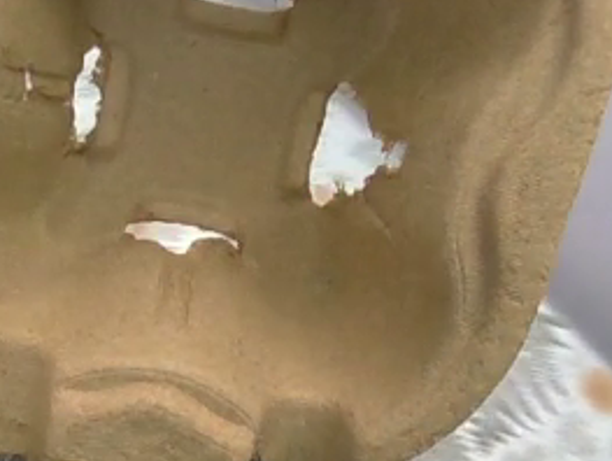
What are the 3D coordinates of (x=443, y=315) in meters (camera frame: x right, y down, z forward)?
(0.020, 0.013, 0.142)

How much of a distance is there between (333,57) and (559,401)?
0.637 meters

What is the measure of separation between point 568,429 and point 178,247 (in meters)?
0.638

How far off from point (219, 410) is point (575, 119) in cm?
6.5

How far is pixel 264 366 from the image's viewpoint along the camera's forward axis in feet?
0.495

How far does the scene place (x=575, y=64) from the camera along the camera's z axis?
0.134 metres

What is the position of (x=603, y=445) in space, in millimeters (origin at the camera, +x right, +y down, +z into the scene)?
(232, 170, 748)

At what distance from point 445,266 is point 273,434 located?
0.036 meters

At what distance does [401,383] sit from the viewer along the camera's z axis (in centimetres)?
14.4

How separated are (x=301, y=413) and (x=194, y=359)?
19mm

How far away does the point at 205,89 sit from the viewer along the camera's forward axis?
171mm

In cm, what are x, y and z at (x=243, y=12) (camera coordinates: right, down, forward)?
(-1.2, -3.8, 17.0)

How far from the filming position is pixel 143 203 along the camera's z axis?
17.0 cm

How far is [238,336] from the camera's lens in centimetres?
15.5

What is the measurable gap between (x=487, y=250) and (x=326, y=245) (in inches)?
1.42

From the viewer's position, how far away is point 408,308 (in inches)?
5.92

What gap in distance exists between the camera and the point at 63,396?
0.447 feet

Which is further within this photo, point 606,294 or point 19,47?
point 606,294

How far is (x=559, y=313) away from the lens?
81.1 centimetres

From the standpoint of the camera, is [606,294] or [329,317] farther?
[606,294]
